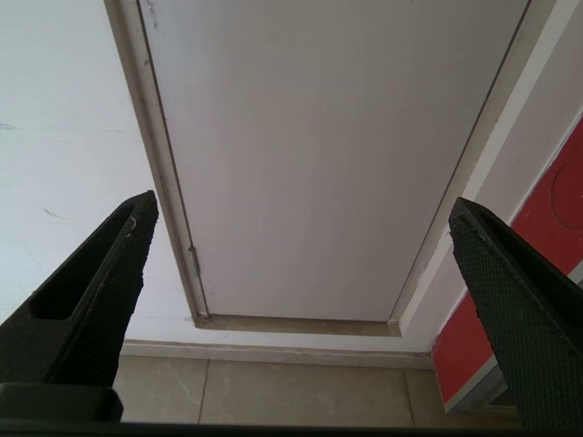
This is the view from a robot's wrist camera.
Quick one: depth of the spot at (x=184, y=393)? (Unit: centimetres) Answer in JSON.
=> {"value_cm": 112}
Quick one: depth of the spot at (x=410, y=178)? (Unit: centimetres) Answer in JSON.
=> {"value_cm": 73}
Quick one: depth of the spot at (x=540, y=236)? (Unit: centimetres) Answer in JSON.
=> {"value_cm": 67}
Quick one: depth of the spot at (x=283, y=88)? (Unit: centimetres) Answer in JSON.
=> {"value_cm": 60}
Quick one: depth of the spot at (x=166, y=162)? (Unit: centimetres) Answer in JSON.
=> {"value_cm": 71}
